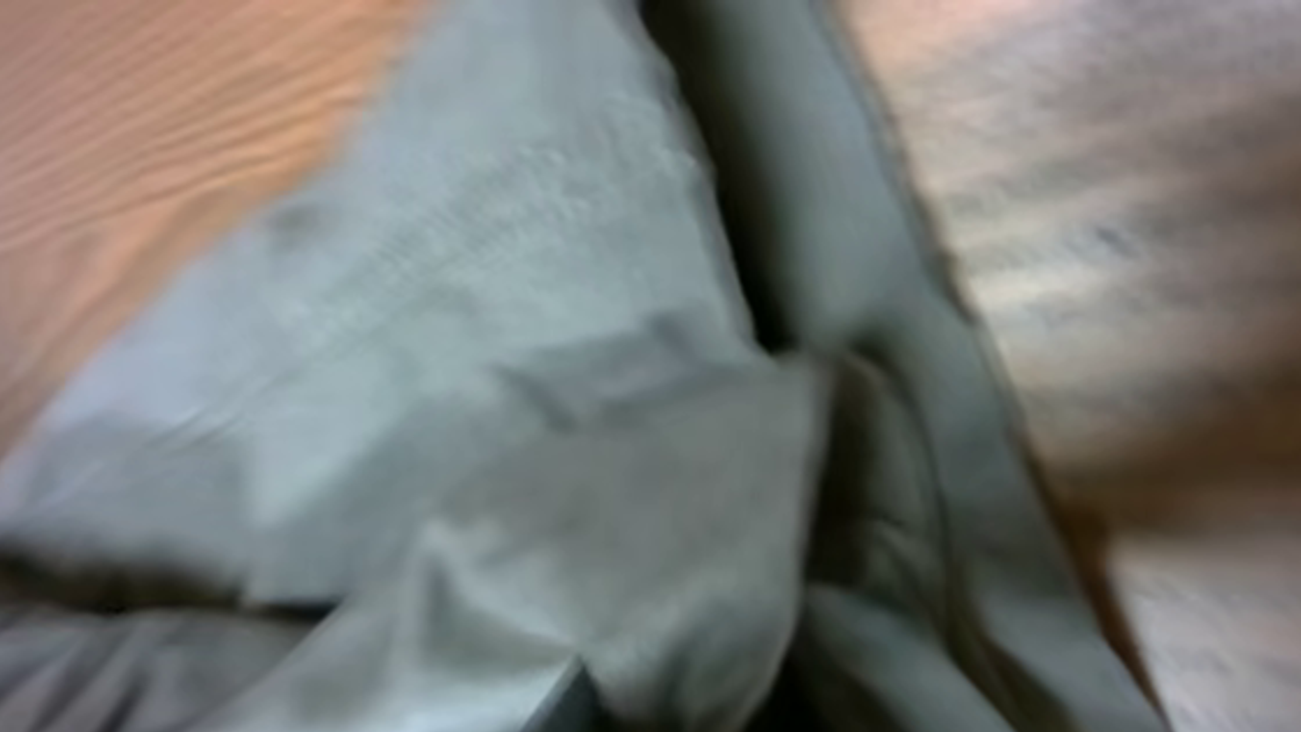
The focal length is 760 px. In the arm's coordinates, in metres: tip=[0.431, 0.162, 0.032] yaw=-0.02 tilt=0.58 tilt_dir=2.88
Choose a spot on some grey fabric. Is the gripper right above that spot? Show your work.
Grey fabric: pixel (444, 431)
Going straight down, the gripper lands at: (780, 565)
Gap right in the image ≈ -0.082 m
Gap up in the image ≈ 0.008 m
Image right, in the arm's axes = (cos(yaw), sin(yaw)) = (cos(-0.02), sin(-0.02)) = (1.000, -0.020)
Image up, in the arm's axes = (-sin(yaw), cos(yaw)) = (0.020, 1.000)
Move = gap right × image right + gap up × image up = -0.082 × (1.000, -0.020) + 0.008 × (0.020, 1.000) = (-0.082, 0.010) m
New position = tip + move = (0.431, 0.162) + (-0.082, 0.010) = (0.349, 0.172) m
Length of the move = √((-0.082)² + 0.010²) = 0.083 m
Lined up (within 0.02 m)? 0.083 ≥ 0.02, so no
